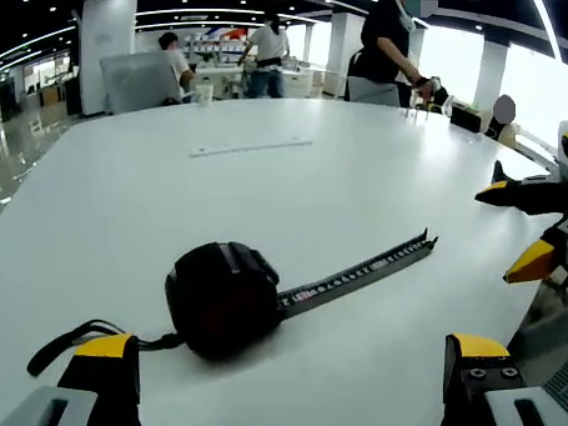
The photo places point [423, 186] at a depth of 0.52 m.
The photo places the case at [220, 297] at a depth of 0.16 m.
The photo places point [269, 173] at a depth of 0.49 m.
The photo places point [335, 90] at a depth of 5.47 m.
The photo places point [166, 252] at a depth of 0.30 m.
